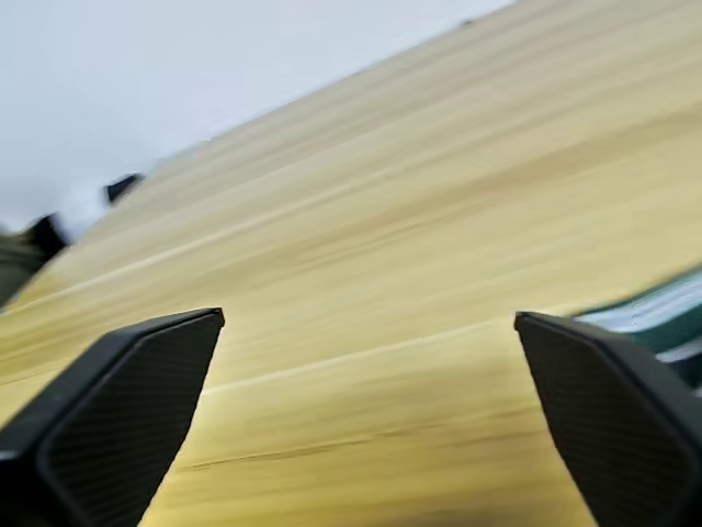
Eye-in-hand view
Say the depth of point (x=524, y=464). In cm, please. 12 centimeters
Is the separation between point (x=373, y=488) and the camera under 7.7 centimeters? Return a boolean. false
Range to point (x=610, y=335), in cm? 7 centimeters
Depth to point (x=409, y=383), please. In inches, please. 6 inches
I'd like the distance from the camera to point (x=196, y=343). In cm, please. 9 centimeters
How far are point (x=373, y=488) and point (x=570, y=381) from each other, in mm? 89 millimeters
